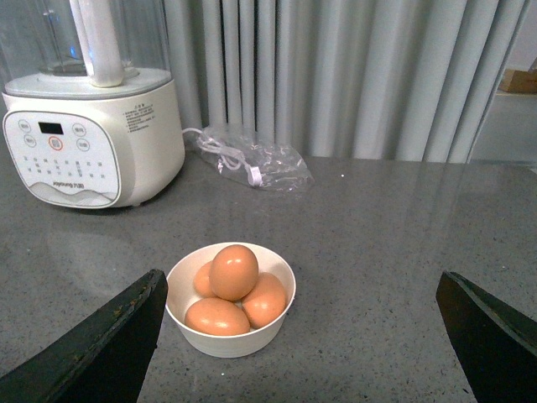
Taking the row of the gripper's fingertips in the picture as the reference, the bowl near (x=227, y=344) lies below it.
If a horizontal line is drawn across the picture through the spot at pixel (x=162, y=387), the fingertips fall above it.
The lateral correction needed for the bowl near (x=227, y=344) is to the left.
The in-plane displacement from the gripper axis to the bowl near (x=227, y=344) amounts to 41 mm to the left and 161 mm down.
